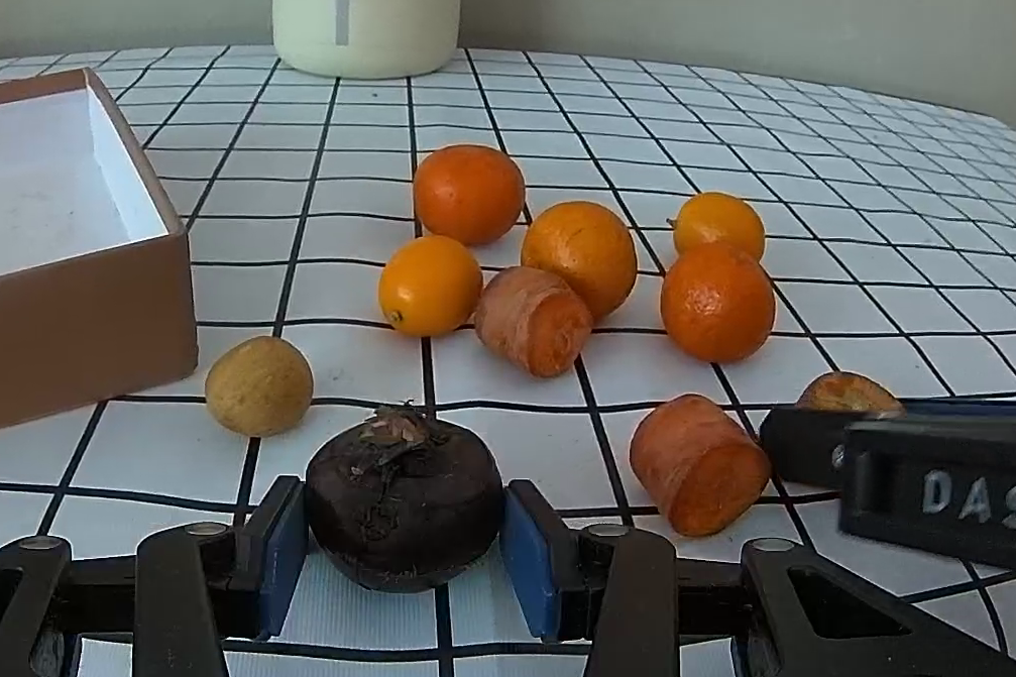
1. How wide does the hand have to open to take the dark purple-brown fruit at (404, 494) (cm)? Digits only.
3.7
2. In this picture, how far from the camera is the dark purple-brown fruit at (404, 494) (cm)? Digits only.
13.6
